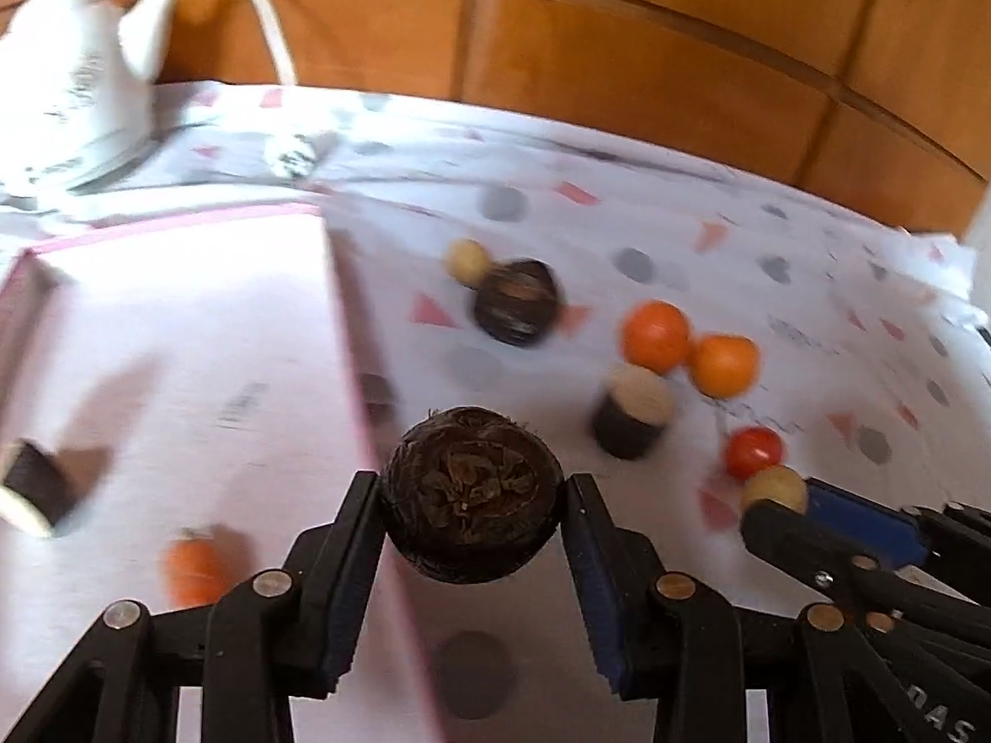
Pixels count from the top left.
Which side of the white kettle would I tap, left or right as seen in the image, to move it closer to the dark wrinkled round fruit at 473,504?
left
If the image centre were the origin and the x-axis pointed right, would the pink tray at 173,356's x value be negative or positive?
negative
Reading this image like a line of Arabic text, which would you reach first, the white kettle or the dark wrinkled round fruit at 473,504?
the dark wrinkled round fruit
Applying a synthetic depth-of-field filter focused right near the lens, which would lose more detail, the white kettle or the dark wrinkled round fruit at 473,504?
the white kettle
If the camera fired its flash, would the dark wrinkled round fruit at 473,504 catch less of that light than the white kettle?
no
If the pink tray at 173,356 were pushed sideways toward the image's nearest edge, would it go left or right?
left
